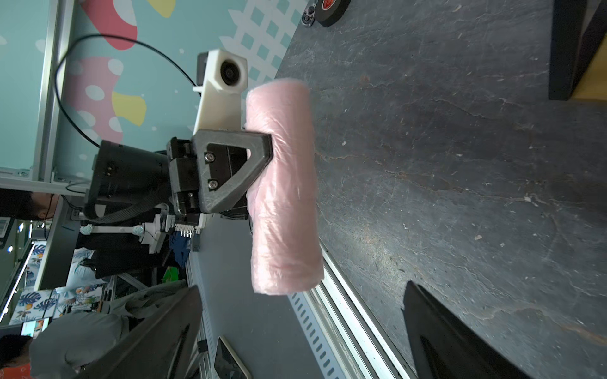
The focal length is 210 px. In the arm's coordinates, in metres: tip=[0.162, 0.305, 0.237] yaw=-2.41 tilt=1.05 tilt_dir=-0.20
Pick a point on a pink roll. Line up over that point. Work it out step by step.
Pink roll: pixel (282, 183)
Spot straight below the gripper: (441, 275)
Error right in the picture ≈ -0.028 m
Error up in the picture ≈ 0.062 m
Picture right, in the arm's axes = (cos(yaw), sin(yaw)) = (cos(-2.41), sin(-2.41)) = (-0.744, -0.668)
Picture up, in the arm's axes = (-sin(yaw), cos(yaw)) = (0.668, -0.744)
Move = error right × picture right + error up × picture up = -0.028 × (-0.744, -0.668) + 0.062 × (0.668, -0.744) = (0.062, -0.027) m
Target = tip + move = (0.162, 0.305) + (0.062, -0.027) = (0.224, 0.278) m
Length of the move = √(0.062² + (-0.027)²) = 0.068 m
Lined up before moving (within 0.02 m)? 0.068 ≥ 0.02, so no
